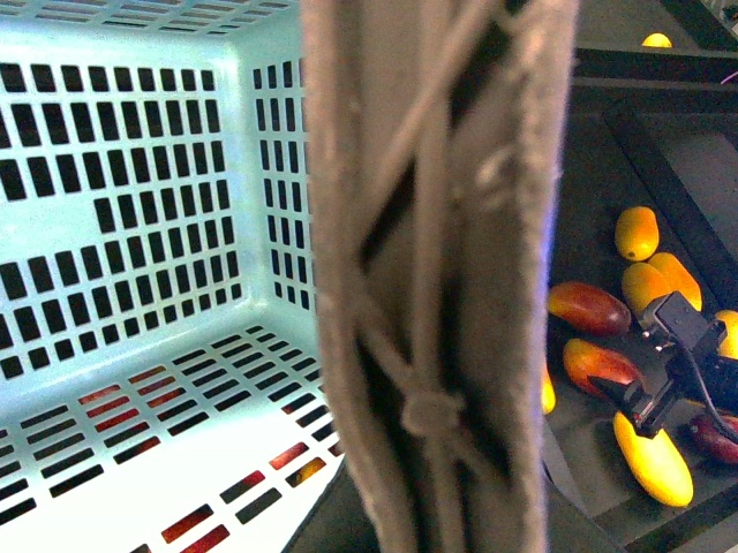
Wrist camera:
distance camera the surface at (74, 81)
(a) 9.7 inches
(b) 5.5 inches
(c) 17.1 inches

a

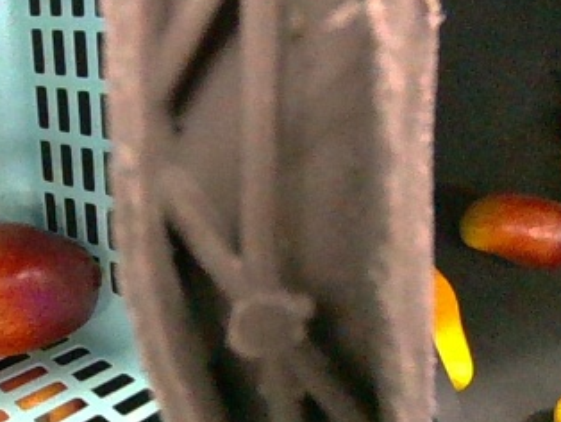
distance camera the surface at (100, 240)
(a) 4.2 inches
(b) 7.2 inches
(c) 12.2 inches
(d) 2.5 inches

c

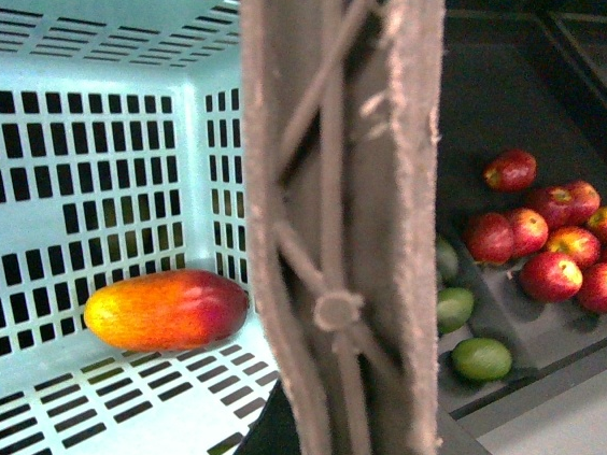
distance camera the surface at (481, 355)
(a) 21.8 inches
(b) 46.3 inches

a

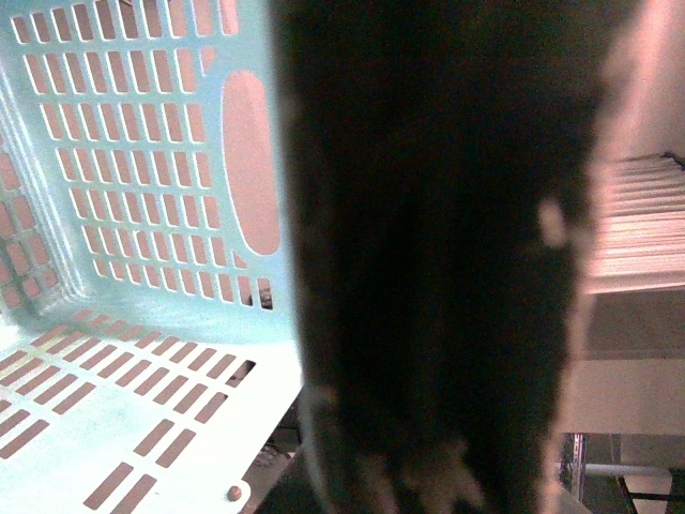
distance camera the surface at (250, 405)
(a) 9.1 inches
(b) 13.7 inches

a

